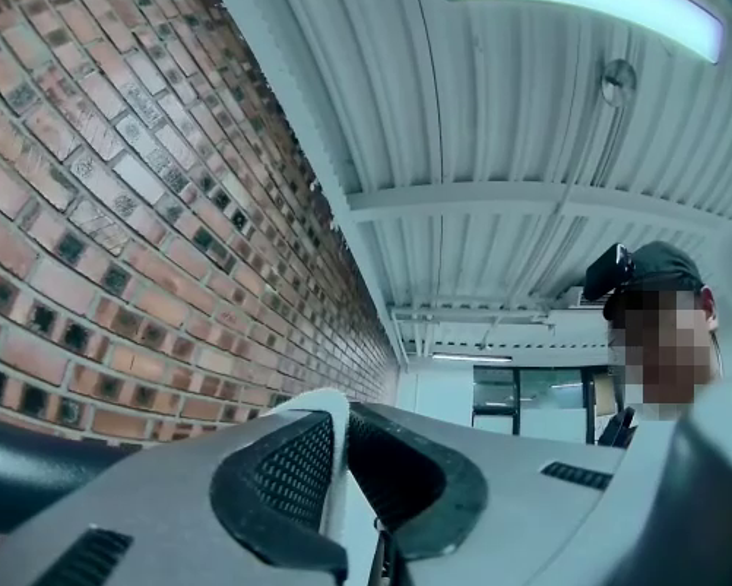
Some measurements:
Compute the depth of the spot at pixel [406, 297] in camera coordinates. Roughly 2.72 metres
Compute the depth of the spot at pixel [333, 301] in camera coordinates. Roughly 1.14 metres
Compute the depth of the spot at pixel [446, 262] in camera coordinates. Roughly 2.06 metres
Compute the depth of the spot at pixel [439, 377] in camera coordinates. Roughly 3.85 metres
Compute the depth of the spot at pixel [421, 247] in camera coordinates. Roughly 1.94 metres
